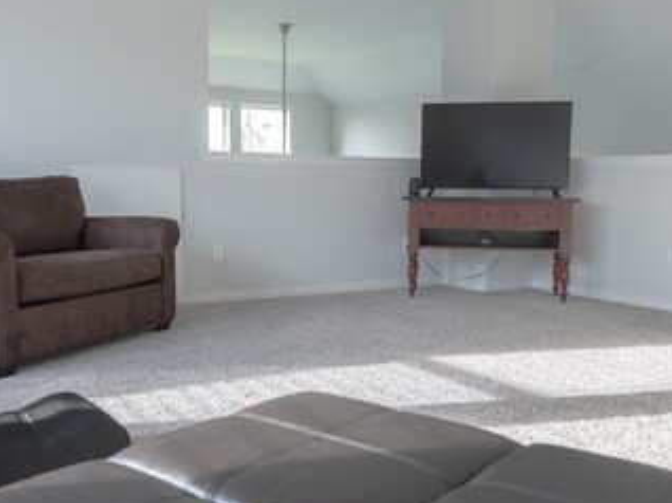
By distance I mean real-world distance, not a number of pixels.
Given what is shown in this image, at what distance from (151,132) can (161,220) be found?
1031 millimetres

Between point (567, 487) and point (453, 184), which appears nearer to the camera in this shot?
point (567, 487)

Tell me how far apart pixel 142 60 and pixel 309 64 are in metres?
5.61

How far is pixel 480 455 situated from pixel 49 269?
91.9 inches

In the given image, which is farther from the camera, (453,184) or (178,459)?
(453,184)

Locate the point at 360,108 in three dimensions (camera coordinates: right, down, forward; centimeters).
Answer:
(35, -203, 1032)

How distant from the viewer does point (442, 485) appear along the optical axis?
1007mm

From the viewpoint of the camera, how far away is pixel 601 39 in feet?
21.1

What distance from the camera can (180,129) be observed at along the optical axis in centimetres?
460

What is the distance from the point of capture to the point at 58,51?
164 inches

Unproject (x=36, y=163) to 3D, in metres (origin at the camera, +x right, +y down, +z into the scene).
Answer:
(-1.73, -0.50, 4.14)

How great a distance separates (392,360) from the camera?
317cm

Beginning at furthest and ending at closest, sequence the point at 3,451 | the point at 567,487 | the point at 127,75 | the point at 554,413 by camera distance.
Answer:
the point at 127,75 > the point at 554,413 > the point at 3,451 > the point at 567,487

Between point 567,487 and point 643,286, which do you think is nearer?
point 567,487

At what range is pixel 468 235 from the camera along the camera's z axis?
4872mm

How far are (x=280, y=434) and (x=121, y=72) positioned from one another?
3.72 m

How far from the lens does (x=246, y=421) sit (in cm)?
123

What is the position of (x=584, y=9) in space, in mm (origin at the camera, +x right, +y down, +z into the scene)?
(2121, -2061, 6203)

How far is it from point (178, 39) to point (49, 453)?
3457 millimetres

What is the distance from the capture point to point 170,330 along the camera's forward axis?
373cm

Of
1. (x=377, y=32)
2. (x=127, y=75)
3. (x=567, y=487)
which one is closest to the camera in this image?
(x=567, y=487)

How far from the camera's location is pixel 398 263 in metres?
5.47

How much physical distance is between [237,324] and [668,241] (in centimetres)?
280
